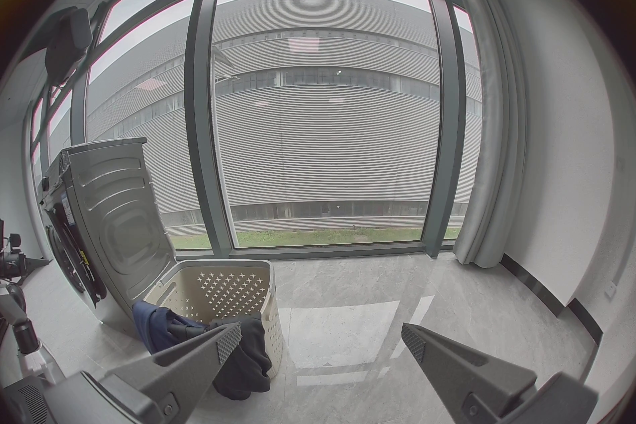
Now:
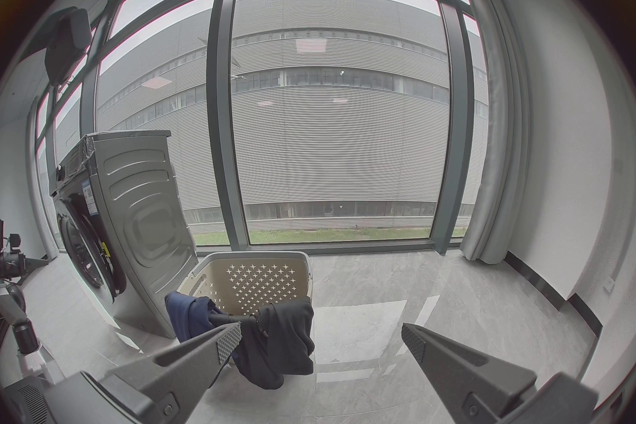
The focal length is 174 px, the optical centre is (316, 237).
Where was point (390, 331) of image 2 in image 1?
[370, 343]
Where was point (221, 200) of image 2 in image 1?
[201, 204]
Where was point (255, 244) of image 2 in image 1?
[240, 248]
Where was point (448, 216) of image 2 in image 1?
[439, 217]
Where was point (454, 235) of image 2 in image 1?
[446, 237]
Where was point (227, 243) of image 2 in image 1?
[211, 247]
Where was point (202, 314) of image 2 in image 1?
[161, 324]
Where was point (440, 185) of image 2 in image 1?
[431, 185]
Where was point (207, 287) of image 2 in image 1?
[177, 295]
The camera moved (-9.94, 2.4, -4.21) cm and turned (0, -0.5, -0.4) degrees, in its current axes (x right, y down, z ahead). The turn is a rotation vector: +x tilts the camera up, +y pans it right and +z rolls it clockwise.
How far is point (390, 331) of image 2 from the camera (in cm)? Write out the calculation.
In image 1: (370, 343)
Lens distortion: too large to triangulate
Estimated depth ≈ 65.8 cm
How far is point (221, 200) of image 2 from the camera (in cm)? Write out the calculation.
In image 1: (201, 204)
Lens distortion: too large to triangulate
Estimated depth ≈ 93.2 cm
